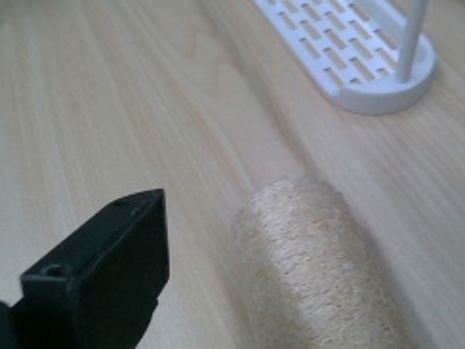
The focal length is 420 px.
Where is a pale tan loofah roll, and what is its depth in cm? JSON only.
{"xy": [326, 323], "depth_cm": 12.1}
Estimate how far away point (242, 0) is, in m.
0.29
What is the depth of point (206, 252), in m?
0.19
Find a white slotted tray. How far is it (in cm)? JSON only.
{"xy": [336, 21], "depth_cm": 27.0}
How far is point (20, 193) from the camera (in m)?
0.21
